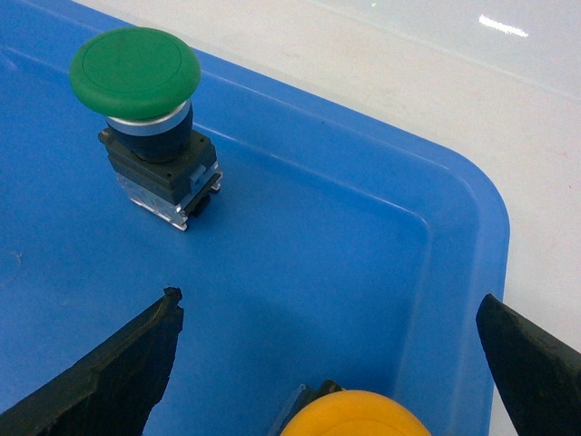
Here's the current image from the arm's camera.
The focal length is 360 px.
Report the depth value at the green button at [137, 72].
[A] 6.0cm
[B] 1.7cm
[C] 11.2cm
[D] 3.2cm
C
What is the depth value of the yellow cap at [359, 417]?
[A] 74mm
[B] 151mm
A
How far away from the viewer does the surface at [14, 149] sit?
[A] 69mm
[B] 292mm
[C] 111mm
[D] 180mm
D
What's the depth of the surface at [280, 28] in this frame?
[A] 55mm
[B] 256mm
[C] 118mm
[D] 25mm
B
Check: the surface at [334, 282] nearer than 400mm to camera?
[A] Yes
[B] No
A
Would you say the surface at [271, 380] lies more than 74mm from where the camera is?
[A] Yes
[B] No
A
